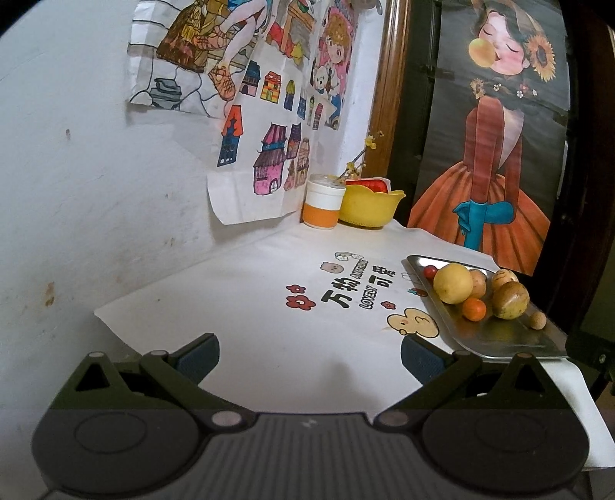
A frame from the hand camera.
the surface at column 197, row 70 camera depth - 8.8 inches
depth at the surface at column 308, row 160 - 22.3 inches
line length the surface at column 142, row 51 to the surface at column 308, row 160 - 17.3 inches
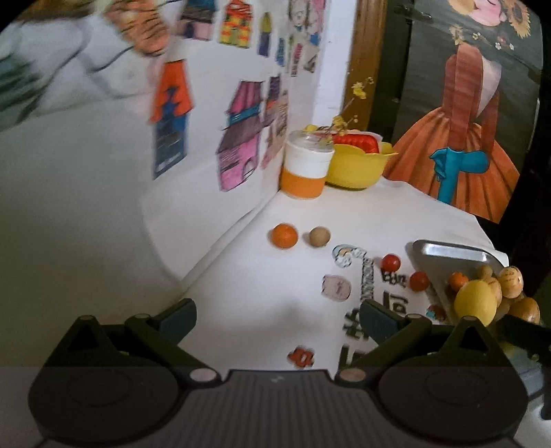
the surface at column 126, row 426 camera depth - 1.3 inches
depth at the surface at column 248, row 334 - 8.0 inches
line length the surface at column 403, row 210 to the surface at column 126, row 426 - 21.3 inches
